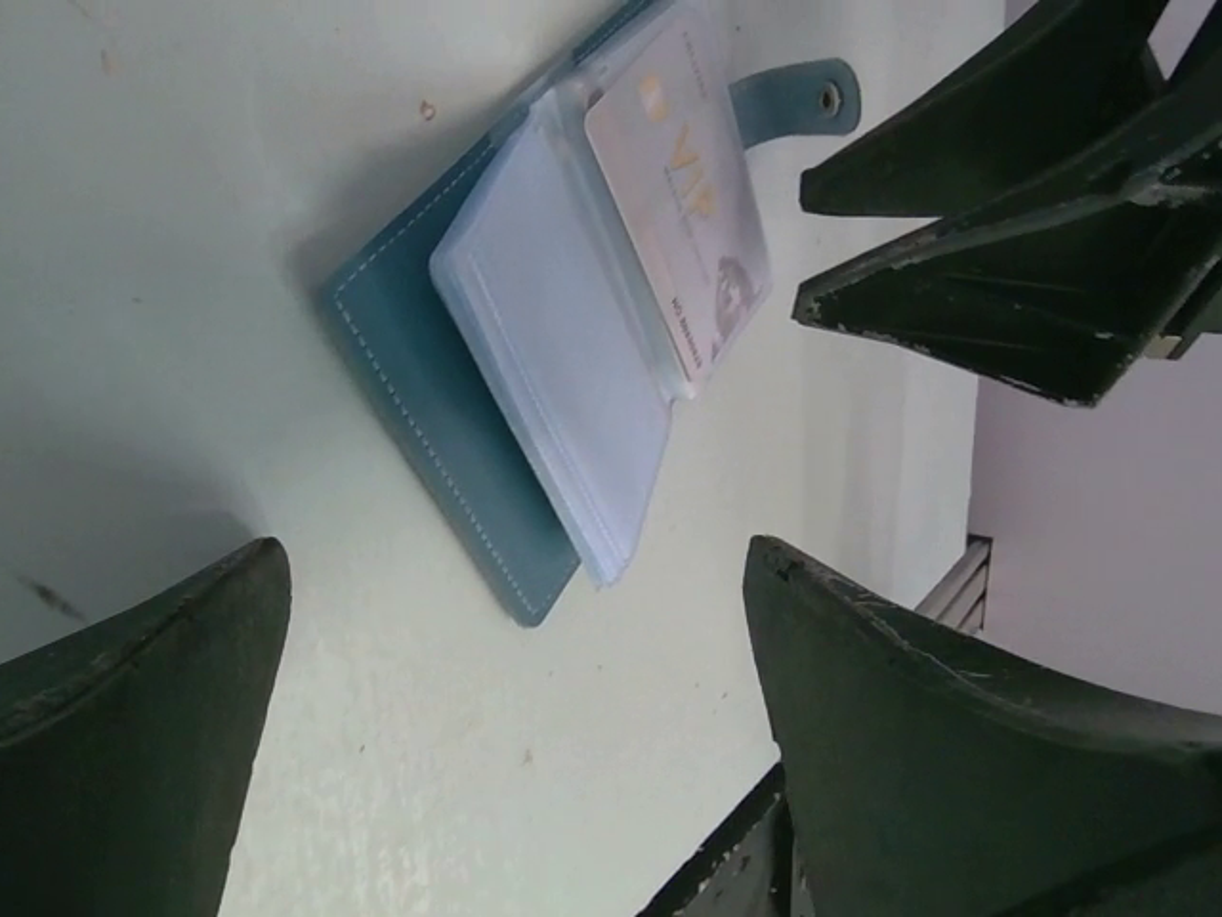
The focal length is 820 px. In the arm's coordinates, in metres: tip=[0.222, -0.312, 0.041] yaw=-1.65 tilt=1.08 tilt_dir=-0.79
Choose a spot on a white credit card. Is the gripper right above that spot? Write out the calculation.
White credit card: pixel (661, 123)
Going straight down, the gripper lands at: (379, 530)
Offset right in the picture ~ 0.082 m
Offset up in the picture ~ 0.094 m
Picture right, in the arm's axes = (cos(yaw), sin(yaw)) = (cos(-1.65), sin(-1.65)) = (-0.079, -0.997)
Picture up, in the arm's axes = (-sin(yaw), cos(yaw)) = (0.997, -0.079)
Move = offset right * picture right + offset up * picture up = 0.082 * (-0.079, -0.997) + 0.094 * (0.997, -0.079) = (0.087, -0.089) m
Target = tip + move = (0.222, -0.312) + (0.087, -0.089) = (0.309, -0.401) m
Distance to move = sqrt(0.087**2 + (-0.089)**2) = 0.124 m
Lined up (within 0.02 m)? 0.124 >= 0.02, so no
